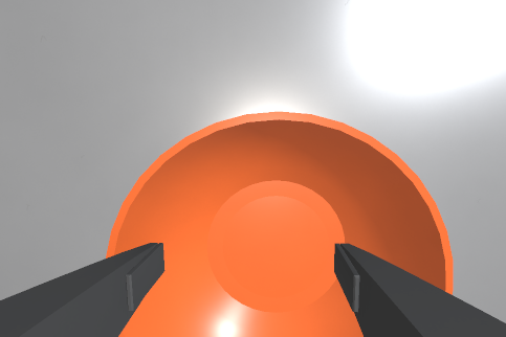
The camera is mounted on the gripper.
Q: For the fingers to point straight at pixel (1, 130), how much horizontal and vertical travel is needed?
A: Left by 135 millimetres, up by 56 millimetres.
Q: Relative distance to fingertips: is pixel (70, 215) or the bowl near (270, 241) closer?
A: The bowl near (270, 241).
